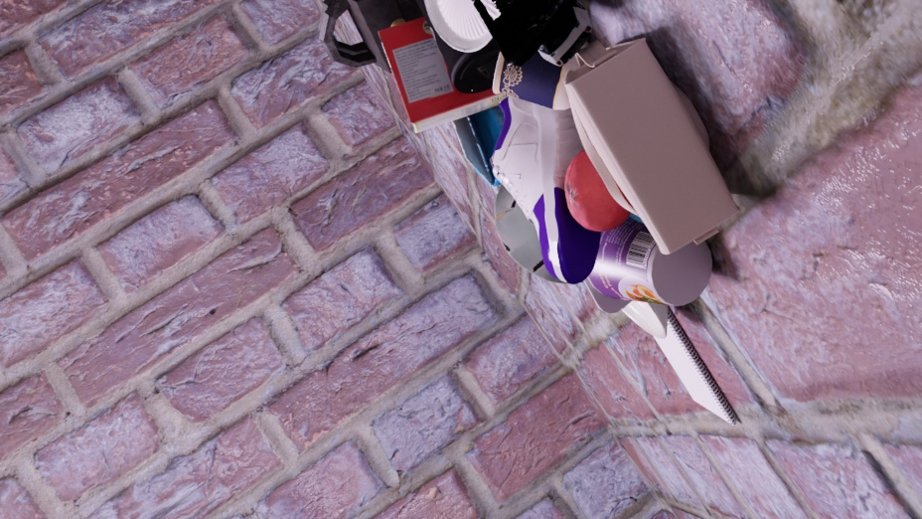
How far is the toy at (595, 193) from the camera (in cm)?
96.5
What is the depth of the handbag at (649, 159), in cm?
86.2
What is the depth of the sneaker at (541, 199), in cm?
101.6
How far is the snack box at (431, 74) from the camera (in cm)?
121.3
